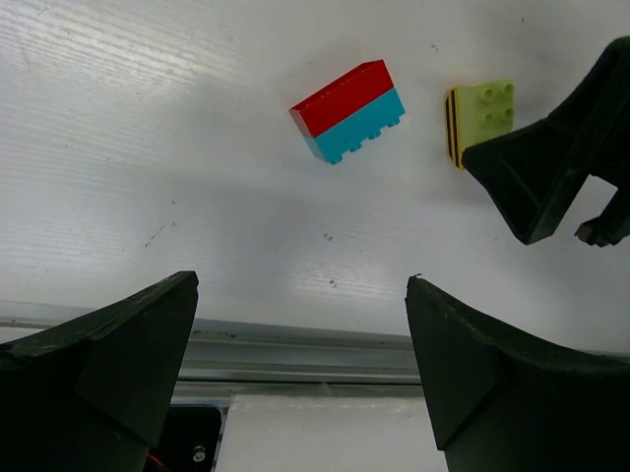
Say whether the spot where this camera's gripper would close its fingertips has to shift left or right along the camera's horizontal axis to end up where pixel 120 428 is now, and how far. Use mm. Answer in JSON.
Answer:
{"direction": "left", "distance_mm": 41}

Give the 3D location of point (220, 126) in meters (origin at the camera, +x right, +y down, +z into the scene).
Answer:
(-0.063, -0.076, 0.259)

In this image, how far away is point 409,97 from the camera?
288 millimetres

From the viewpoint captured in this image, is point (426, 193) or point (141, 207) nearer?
point (141, 207)

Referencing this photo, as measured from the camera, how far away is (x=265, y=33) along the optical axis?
0.811 ft

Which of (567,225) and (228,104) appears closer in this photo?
(228,104)

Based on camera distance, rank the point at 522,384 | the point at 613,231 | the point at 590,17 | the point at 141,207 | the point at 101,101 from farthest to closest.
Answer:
the point at 590,17 → the point at 141,207 → the point at 101,101 → the point at 613,231 → the point at 522,384

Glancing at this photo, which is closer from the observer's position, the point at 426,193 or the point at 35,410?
the point at 35,410

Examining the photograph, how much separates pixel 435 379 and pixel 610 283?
427mm

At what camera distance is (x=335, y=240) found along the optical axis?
311mm

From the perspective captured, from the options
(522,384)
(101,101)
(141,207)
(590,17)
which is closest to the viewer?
(522,384)

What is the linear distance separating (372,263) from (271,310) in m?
0.09

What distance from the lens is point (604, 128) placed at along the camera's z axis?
0.15m

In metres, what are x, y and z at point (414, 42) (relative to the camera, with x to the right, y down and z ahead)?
(0.072, -0.141, 0.276)

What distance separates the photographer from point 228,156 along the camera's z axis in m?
0.27

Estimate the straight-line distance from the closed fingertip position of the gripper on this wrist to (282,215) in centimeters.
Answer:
14.7

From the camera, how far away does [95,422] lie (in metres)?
0.08

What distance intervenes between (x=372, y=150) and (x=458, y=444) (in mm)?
232

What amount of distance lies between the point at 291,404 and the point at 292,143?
22.9cm

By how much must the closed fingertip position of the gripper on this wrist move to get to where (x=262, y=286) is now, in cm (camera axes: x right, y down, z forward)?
(-3.6, 2.1, 15.7)

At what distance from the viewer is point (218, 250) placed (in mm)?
287

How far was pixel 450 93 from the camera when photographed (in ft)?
0.97

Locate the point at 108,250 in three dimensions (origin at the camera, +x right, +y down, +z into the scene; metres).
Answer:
(-0.142, 0.007, 0.265)

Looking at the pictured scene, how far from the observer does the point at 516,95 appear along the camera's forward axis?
313mm

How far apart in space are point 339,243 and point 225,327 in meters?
0.12

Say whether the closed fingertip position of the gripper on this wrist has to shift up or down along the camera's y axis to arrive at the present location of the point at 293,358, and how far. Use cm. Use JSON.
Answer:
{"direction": "down", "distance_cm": 9.2}

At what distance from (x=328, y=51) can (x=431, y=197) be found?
141mm
